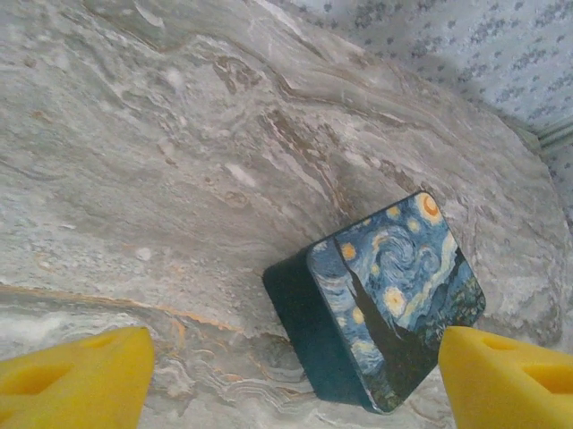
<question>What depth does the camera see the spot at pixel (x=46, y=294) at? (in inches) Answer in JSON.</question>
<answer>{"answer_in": 8.8}</answer>
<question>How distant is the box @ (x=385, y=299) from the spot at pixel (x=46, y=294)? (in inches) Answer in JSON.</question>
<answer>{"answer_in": 9.3}</answer>
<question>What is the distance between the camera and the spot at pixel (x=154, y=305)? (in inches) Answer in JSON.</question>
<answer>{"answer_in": 10.0}</answer>
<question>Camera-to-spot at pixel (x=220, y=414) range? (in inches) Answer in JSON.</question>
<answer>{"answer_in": 9.9}</answer>
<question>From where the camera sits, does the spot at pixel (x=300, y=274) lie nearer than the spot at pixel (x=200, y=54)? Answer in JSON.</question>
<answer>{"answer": true}</answer>
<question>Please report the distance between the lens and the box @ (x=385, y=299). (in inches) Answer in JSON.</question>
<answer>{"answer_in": 10.6}</answer>
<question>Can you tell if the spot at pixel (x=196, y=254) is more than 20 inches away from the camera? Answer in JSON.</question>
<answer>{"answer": false}</answer>
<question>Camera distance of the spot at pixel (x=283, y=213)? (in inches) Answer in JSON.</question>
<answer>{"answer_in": 13.4}</answer>
